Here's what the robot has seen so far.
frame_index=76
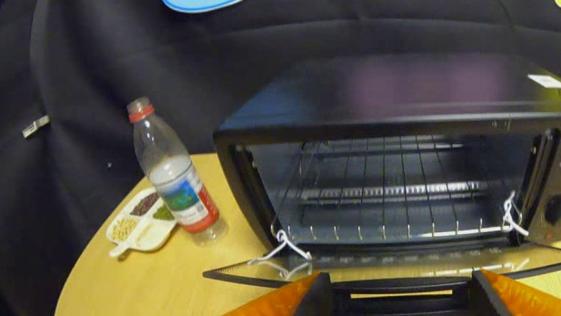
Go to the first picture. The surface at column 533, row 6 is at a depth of 39.5 centimetres.
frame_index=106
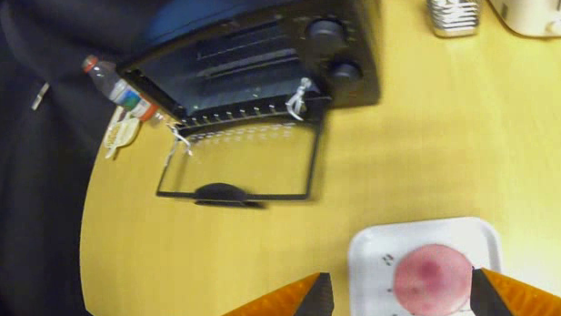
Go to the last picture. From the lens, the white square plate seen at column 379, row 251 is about 27.9 centimetres away.
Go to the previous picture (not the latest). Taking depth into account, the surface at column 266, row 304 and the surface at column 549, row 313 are 12.1 centimetres apart.
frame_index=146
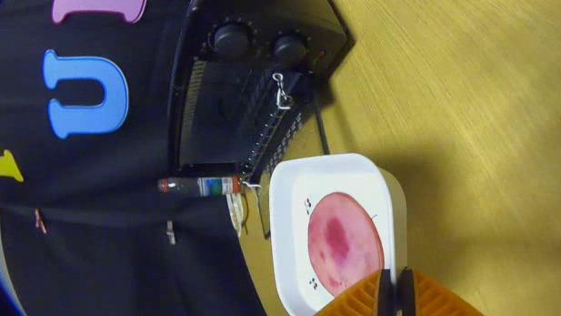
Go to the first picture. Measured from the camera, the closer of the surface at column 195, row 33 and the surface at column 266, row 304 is the surface at column 266, row 304.
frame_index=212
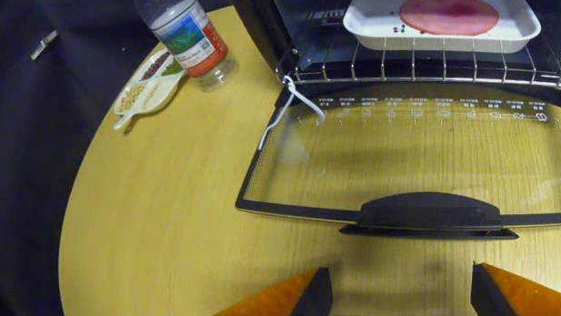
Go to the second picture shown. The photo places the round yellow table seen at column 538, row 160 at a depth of 22.8 centimetres.
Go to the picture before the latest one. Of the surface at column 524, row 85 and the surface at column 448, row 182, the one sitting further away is the surface at column 448, row 182.
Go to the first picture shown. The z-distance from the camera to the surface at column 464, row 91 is 19.9 centimetres.
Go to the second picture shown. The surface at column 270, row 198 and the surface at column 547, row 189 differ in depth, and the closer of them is the surface at column 547, row 189.
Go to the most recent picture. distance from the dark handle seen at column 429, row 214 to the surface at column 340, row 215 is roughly 6.7 centimetres
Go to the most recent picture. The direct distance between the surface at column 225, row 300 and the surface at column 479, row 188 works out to 23.4 centimetres.
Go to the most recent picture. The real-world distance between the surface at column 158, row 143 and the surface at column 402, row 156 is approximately 33.0 centimetres.
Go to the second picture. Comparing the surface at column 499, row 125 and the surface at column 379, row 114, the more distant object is the surface at column 379, row 114.
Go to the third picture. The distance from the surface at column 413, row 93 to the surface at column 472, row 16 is 9.2 centimetres.
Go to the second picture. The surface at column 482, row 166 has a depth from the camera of 26.4 centimetres.
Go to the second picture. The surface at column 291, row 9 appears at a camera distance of 26.4 centimetres.
